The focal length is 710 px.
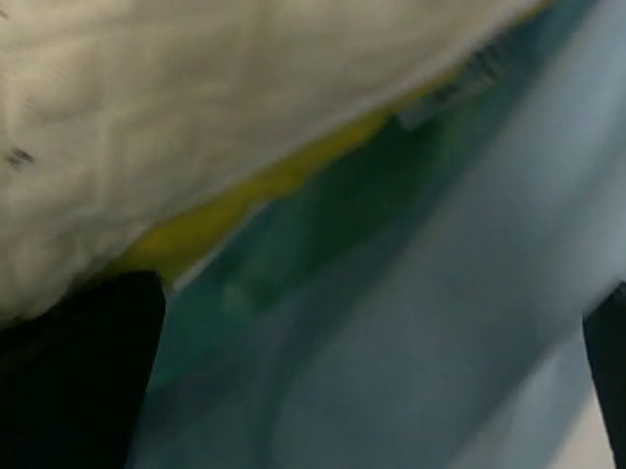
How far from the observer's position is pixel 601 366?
135 mm

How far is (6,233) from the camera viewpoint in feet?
0.315

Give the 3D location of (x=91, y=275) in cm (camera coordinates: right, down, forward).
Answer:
(-3.5, 0.6, 11.7)

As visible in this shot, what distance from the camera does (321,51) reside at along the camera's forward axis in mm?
90

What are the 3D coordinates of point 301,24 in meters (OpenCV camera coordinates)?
(-0.001, -0.026, 0.087)

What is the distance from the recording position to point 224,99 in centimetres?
9.2

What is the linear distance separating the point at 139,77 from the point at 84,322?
0.050m

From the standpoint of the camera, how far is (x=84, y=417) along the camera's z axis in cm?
12.2

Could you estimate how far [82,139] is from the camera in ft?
0.292

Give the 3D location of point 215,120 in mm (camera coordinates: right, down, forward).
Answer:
(-12, -15, 94)

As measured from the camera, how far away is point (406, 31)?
9.2 centimetres

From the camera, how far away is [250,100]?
0.093 metres

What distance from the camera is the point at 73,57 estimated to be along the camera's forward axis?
8.3cm
